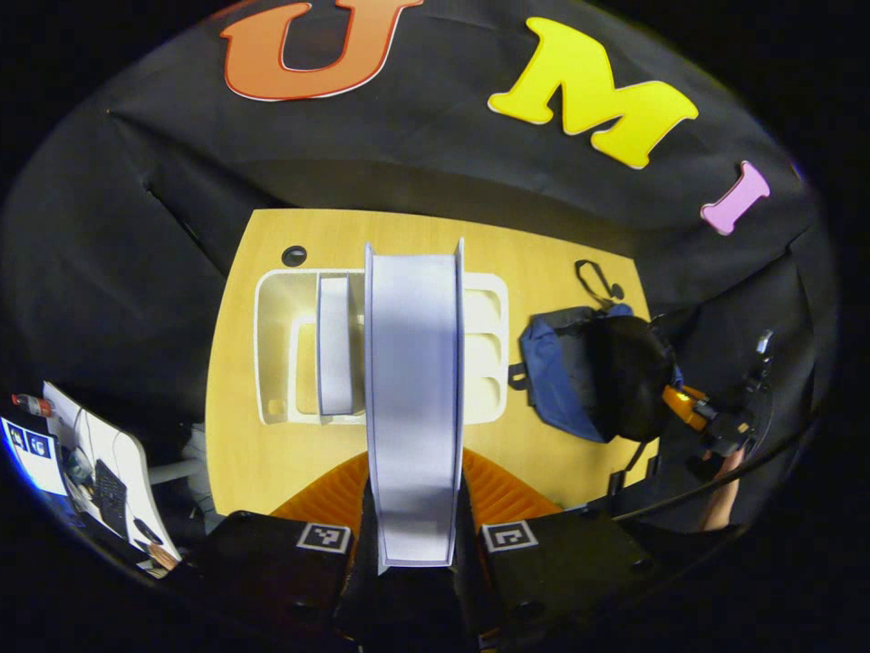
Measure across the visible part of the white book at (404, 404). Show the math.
Physical span ≈ 3.7 cm
Edges: (366, 404), (462, 404)
Apparent span = 462 - 366 = 96 px
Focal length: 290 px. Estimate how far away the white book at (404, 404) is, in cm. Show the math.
Distance = focal length · physical span / apparent span = 290 · 3.7 / 96 = 11.2 cm
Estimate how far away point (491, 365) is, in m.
0.38
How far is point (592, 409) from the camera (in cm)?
51.2
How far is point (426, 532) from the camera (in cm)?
10.2
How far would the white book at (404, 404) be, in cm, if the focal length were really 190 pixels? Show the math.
Distance = focal length · physical span / apparent span = 190 · 3.7 / 96 = 7.3 cm
